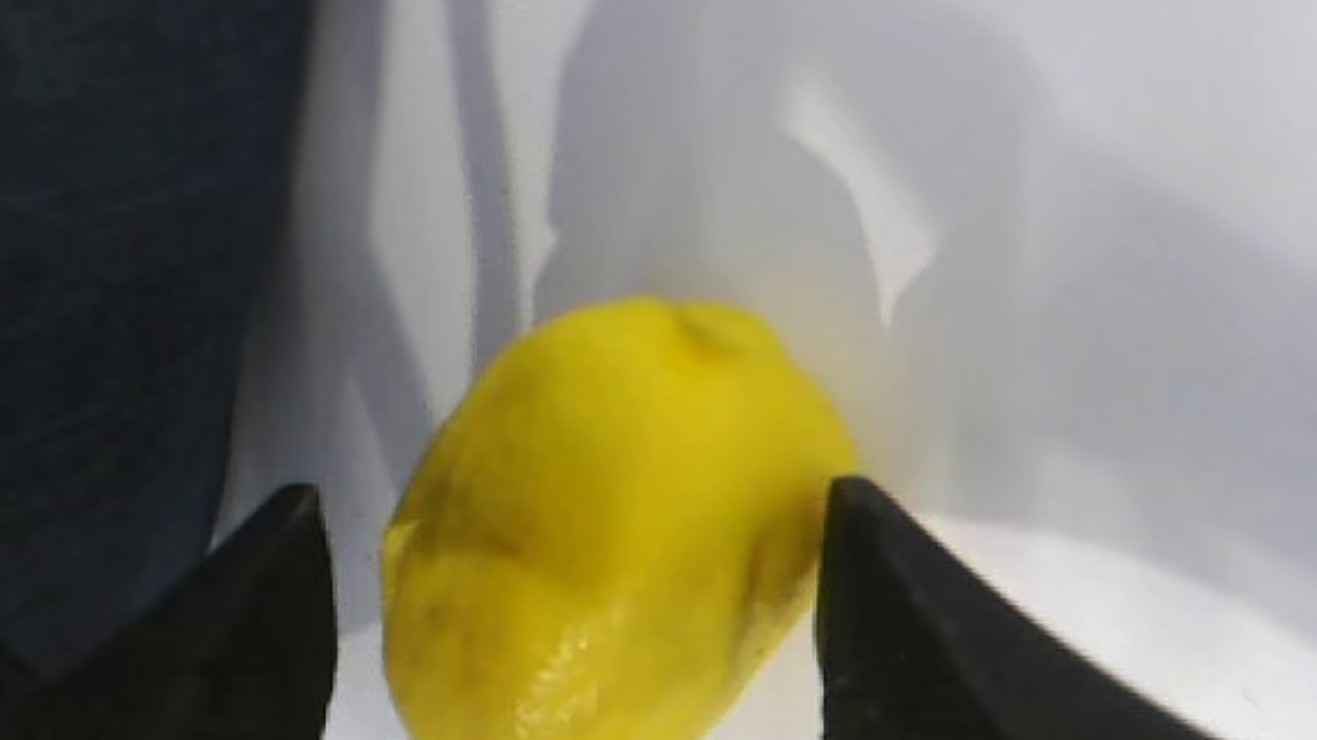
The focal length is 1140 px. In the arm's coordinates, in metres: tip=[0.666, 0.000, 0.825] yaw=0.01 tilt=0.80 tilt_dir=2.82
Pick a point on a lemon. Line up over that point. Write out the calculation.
Lemon: pixel (610, 550)
Where the gripper would land: (568, 559)
Offset right in the picture ~ 0.004 m
Offset up in the picture ~ 0.002 m
Picture right, in the arm's axes = (cos(yaw), sin(yaw)) = (cos(0.01), sin(0.01)) = (1.000, 0.010)
Picture up, in the arm's axes = (-sin(yaw), cos(yaw)) = (-0.010, 1.000)
Move = offset right * picture right + offset up * picture up = 0.004 * (1.000, 0.010) + 0.002 * (-0.010, 1.000) = (0.004, 0.002) m
Target = tip + move = (0.666, 0.000) + (0.004, 0.002) = (0.670, 0.002) m
Distance to move = sqrt(0.004**2 + 0.002**2) = 0.004 m
Already lined up (within 0.02 m)? 0.004 < 0.02, so yes
